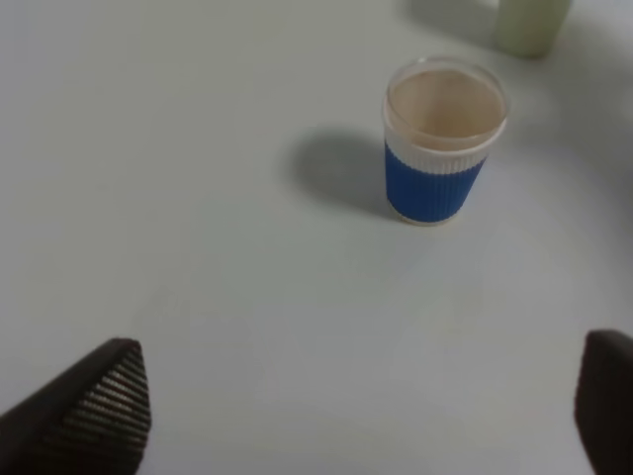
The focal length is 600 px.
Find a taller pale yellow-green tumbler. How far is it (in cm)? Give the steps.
Location: (528, 21)
Edge pixels: (494, 29), (560, 29)
Apparent size = 560 − 494 = 66 px
Actual size ≈ 3.3 cm
Distance from the camera = focal length × actual size / apparent size = 600 × 3.3 / 66 = 30.0 cm
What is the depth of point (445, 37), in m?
0.333
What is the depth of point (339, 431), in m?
0.218
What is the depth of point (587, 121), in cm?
29.9
